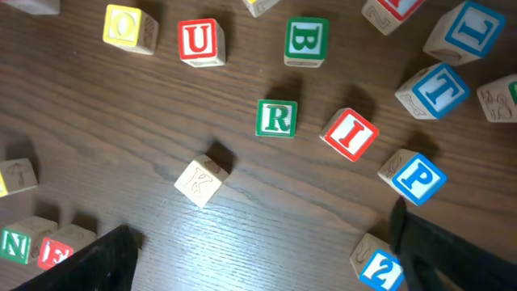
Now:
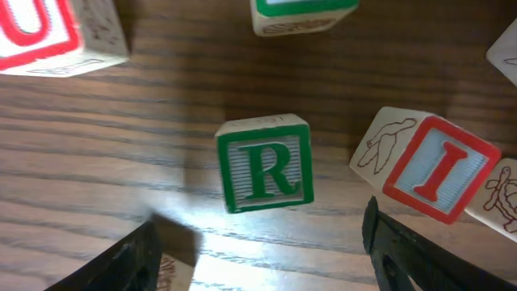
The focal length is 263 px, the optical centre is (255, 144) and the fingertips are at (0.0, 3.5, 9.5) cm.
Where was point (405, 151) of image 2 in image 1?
[337, 122]
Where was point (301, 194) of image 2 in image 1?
[289, 131]
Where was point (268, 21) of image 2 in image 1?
[289, 59]
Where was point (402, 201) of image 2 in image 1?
[333, 145]
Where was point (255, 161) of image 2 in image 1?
[272, 113]
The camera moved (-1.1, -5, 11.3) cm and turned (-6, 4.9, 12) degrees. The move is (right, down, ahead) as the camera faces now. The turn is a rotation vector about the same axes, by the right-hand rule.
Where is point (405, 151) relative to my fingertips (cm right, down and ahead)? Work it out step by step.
In image 1: (337, 122)
Lens distortion: small
Corrected for the turn = (337, 122) rotated by (6, -4.9, -12) degrees = (305, 81)
Parallax in x = 305 - 405 = -100 px
Pixels from centre = 305 - 255 = 50 px
Depth = (focal length · move right - pixels from centre · move ahead) / parallax = (263 · (-1.1) - 50 · 11.3) / (-100) = (-289.3 - 565) / (-100) = -854.3 / (-100) = 8.5 cm
Right of the camera = (x - centre x) · depth / focal length = (405 - 255) · 8.5 / 263 = 4.8 cm
Down from the camera = (y - centre y) · depth / focal length = (151 - 144) · 8.5 / 263 = 0.2 cm
From the fingertips = (right, down, depth) - fingertips = (4.8, 0.2, 8.5) - (0.0, 3.5, 9.5) = (4.8, -3.3, -1.0) cm
If I closed now, would that point be between the fingertips? no
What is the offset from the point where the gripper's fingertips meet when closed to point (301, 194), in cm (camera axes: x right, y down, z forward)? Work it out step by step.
In image 1: (289, 131)
Lens distortion: small
Corrected for the turn = (289, 131) rotated by (6, -4.9, -12) degrees = (260, 99)
Parallax in y = 99 - 194 = -95 px
Pixels from centre = 99 - 144 = -45 px
Depth = (focal length · move down - pixels from centre · move ahead) / parallax = (263 · (-5) - (-45) · 11.3) / (-95) = (-1315 - (-508.5)) / (-95) = -806.5 / (-95) = 8.5 cm
Right of the camera = (x - centre x) · depth / focal length = (301 - 255) · 8.5 / 263 = 1.5 cm
Down from the camera = (y - centre y) · depth / focal length = (194 - 144) · 8.5 / 263 = 1.6 cm
From the fingertips = (right, down, depth) - fingertips = (1.5, 1.6, 8.5) - (0.0, 3.5, 9.5) = (1.5, -1.9, -1.0) cm
If I closed now, would that point be between the fingertips? no
